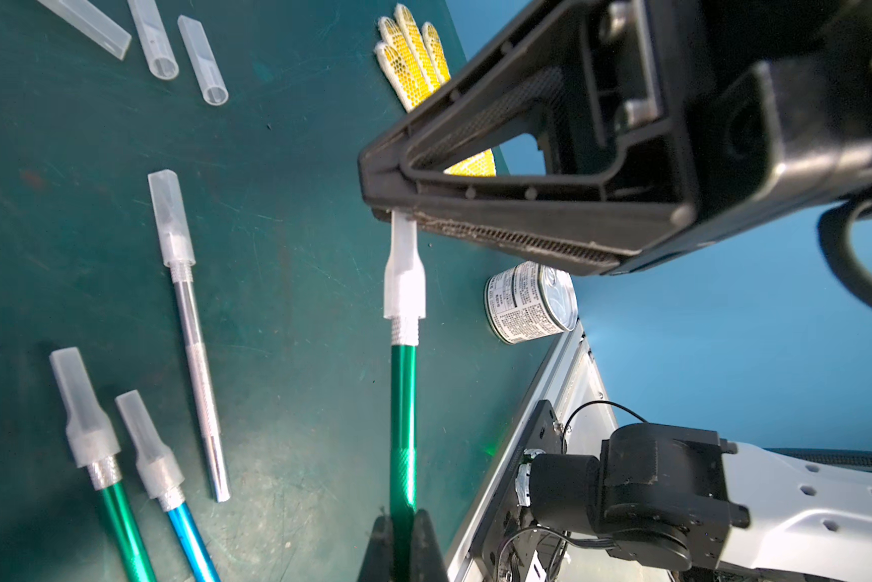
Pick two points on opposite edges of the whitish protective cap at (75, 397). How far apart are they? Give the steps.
Physical size ~ 4.0 cm
Opposite edges: (58, 350), (99, 460)
Size in pixels = sqrt((99 - 58)**2 + (460 - 350)**2) = 117 px
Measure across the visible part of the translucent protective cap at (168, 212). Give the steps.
Physical size ~ 4.0 cm
Opposite edges: (160, 171), (179, 263)
Size in pixels = sqrt((179 - 160)**2 + (263 - 171)**2) = 94 px
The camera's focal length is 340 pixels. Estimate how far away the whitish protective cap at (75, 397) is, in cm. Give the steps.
Distance from the camera = focal length * physical size / size in pixels = 340 * 4.0 / 117 = 11.6 cm
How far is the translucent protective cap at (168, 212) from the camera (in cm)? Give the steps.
Distance from the camera = focal length * physical size / size in pixels = 340 * 4.0 / 94 = 14.5 cm
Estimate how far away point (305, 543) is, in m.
0.174
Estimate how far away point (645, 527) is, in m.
0.229
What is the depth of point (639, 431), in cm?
26.0
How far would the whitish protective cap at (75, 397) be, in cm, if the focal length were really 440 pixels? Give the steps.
Distance from the camera = focal length * physical size / size in pixels = 440 * 4.0 / 117 = 15.0 cm
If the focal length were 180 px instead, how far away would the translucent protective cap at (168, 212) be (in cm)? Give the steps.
Distance from the camera = focal length * physical size / size in pixels = 180 * 4.0 / 94 = 7.7 cm
